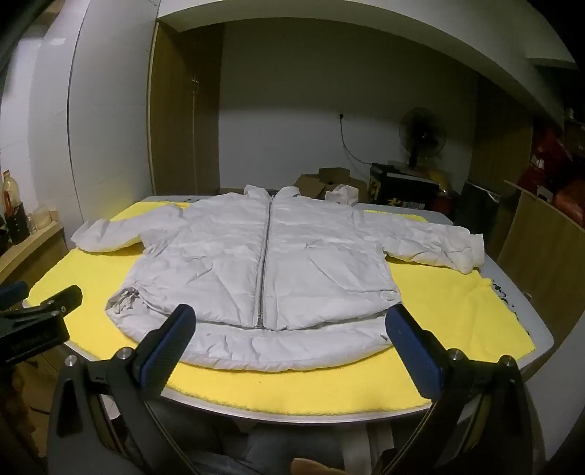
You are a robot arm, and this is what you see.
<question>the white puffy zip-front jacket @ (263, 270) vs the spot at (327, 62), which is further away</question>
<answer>spot at (327, 62)</answer>
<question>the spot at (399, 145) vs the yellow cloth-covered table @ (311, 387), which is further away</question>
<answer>spot at (399, 145)</answer>
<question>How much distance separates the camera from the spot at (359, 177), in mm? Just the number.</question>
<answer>2069</answer>
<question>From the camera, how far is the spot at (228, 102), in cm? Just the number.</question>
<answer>180.4</answer>
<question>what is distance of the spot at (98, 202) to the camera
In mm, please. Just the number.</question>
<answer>640</answer>
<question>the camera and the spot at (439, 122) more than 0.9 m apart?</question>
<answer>yes</answer>
